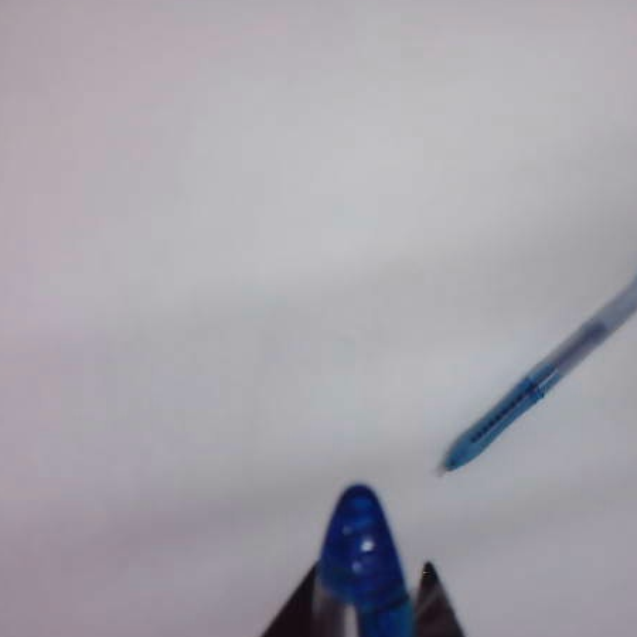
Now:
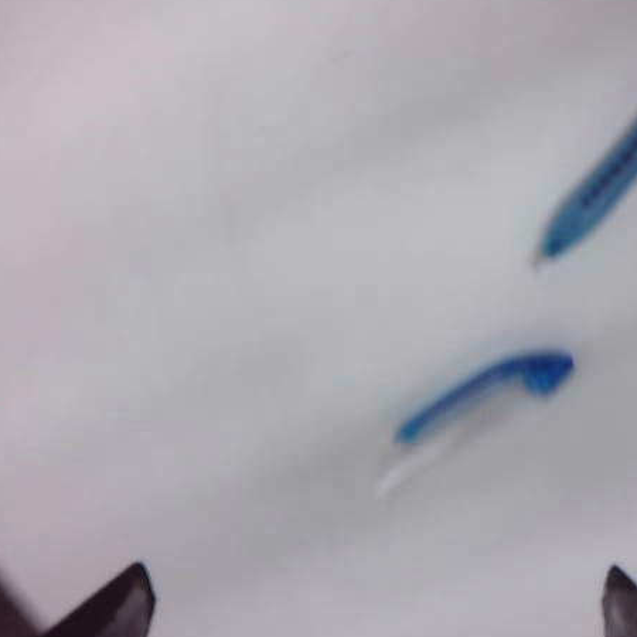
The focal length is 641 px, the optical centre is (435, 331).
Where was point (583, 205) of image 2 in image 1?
[471, 442]
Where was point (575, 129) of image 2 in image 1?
[471, 398]
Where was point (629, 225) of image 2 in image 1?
[496, 457]
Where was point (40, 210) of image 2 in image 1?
[132, 393]
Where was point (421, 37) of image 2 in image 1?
[394, 336]
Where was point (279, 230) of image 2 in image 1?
[287, 429]
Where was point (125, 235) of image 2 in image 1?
[184, 418]
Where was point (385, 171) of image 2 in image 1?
[360, 404]
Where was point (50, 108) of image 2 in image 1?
[163, 335]
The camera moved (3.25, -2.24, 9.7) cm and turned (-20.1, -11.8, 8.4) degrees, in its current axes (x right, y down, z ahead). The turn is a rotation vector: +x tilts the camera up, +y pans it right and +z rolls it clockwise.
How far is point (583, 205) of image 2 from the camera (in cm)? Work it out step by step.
Same point in image 1: (471, 442)
Lens distortion: small
With the camera's turn undone = (471, 442) rotated by (20.1, 11.8, -8.4) degrees = (608, 198)
Shift in x = 608 - 583 = 25 px
Pixels from centre = 608 - 435 = 173 px
Depth = (focal length * move right - pixels from centre * move ahead) / shift = (641 * 3.25 - 173 * 9.7) / 25 = (2083.25 - 1678.1) / 25 = 405.15 / 25 = 16.2 cm
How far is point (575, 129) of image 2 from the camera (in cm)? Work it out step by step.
Same point in image 1: (471, 398)
Lens distortion: small
With the camera's turn undone = (471, 398) rotated by (20.1, 11.8, -8.4) degrees = (604, 151)
Shift in x = 604 - 575 = 29 px
Pixels from centre = 604 - 435 = 169 px
Depth = (focal length * move right - pixels from centre * move ahead) / shift = (641 * 3.25 - 169 * 9.7) / 29 = (2083.25 - 1639.3) / 29 = 443.95 / 29 = 15.3 cm
